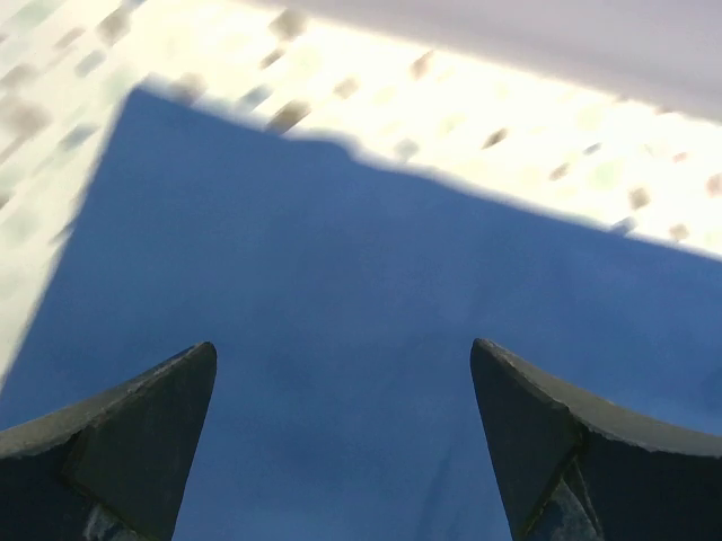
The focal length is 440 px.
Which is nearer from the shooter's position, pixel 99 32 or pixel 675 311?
pixel 99 32

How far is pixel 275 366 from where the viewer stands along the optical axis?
25.5 cm

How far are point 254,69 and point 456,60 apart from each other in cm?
13.7

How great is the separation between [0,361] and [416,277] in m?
0.239

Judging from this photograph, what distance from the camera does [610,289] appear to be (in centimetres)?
29.3

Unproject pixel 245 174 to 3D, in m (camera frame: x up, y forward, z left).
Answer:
(0.062, 0.270, 0.076)

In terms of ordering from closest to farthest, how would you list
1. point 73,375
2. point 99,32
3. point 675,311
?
1. point 73,375
2. point 99,32
3. point 675,311

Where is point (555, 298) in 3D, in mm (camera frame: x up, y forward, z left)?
(-16, 287, -123)

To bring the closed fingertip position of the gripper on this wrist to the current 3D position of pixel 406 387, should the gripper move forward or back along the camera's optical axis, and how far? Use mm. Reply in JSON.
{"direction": "forward", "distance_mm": 117}

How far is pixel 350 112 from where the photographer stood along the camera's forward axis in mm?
286

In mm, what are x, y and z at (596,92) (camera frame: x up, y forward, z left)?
(131, 315, -165)

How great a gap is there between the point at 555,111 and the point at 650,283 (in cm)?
13.6

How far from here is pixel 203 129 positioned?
10.64 inches

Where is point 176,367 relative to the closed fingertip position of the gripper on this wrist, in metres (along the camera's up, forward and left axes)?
(-0.001, -0.031, 0.043)

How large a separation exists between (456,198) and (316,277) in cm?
10.5

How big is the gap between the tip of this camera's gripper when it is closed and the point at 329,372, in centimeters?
11.7

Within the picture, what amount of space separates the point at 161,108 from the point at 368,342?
191mm

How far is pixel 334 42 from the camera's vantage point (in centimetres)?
29.1

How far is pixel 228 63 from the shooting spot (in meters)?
0.279

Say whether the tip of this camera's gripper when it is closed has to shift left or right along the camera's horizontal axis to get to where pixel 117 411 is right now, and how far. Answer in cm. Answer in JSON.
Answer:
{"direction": "left", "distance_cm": 4.3}

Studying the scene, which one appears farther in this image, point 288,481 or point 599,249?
point 599,249

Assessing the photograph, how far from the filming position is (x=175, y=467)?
0.115m

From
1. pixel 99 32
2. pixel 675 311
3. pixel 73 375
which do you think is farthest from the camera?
pixel 675 311

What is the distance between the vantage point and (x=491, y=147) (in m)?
0.297

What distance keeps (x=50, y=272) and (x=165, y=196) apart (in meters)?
0.076

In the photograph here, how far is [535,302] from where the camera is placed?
284 mm

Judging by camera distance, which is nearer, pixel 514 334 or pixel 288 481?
pixel 288 481
